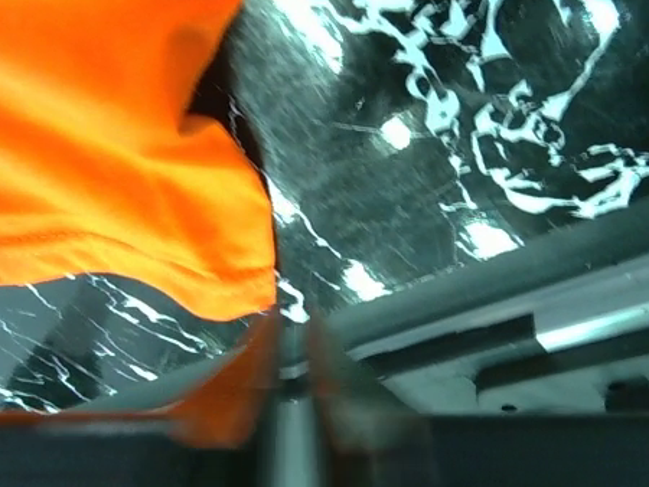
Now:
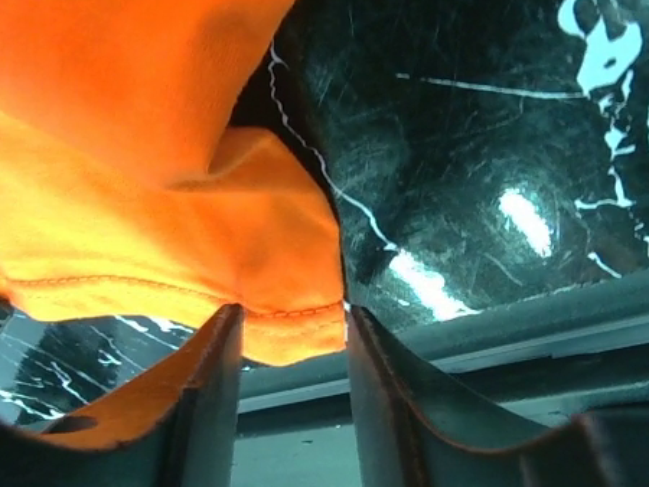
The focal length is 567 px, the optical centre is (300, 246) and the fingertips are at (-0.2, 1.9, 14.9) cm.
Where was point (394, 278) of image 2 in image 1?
[326, 267]
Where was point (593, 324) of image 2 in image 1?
[482, 304]
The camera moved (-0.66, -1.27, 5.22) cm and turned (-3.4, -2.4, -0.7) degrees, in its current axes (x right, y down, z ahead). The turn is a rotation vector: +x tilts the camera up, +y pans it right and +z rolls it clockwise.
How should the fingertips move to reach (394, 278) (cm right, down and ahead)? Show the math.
Same point in image 1: (326, 267)
Lens distortion: small
Without the rotation = (326, 267) rotated by (3.4, 2.4, 0.7) degrees = (350, 234)
Shift in x = 350 − 394 = -44 px
Pixels from centre = 350 − 300 = 50 px
Depth = (focal length × move right − pixels from centre × move ahead) ÷ shift = (567 × (-0.66) − 50 × 5.22) ÷ (-44) = (-374.22 − 261) ÷ (-44) = -635.22 ÷ (-44) = 14.4 cm
Right of the camera = (x − centre x) × depth ÷ focal length = (394 − 300) × 14.4 ÷ 567 = 2.4 cm
Down from the camera = (y − centre y) × depth ÷ focal length = (278 − 246) × 14.4 ÷ 567 = 0.8 cm
Offset = (right, down, depth) − fingertips = (2.4, 0.8, 14.4) − (-0.2, 1.9, 14.9) = (2.6, -1.1, -0.5) cm
If I closed now, would that point be between the fingertips? maybe
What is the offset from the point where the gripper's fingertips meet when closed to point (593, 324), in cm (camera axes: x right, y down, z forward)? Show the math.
Same point in image 1: (482, 304)
Lens distortion: small
Without the rotation = (482, 304) rotated by (3.4, 2.4, 0.7) degrees = (507, 273)
Shift in x = 507 − 593 = -86 px
Pixels from centre = 507 − 300 = 207 px
Depth = (focal length × move right − pixels from centre × move ahead) ÷ shift = (567 × (-0.66) − 207 × 5.22) ÷ (-86) = (-374.22 − 1080.54) ÷ (-86) = -1454.76 ÷ (-86) = 16.9 cm
Right of the camera = (x − centre x) × depth ÷ focal length = (593 − 300) × 16.9 ÷ 567 = 8.7 cm
Down from the camera = (y − centre y) × depth ÷ focal length = (324 − 246) × 16.9 ÷ 567 = 2.3 cm
Offset = (right, down, depth) − fingertips = (8.7, 2.3, 16.9) − (-0.2, 1.9, 14.9) = (8.9, 0.4, 2.0) cm
If I closed now, would that point be between the fingertips? no
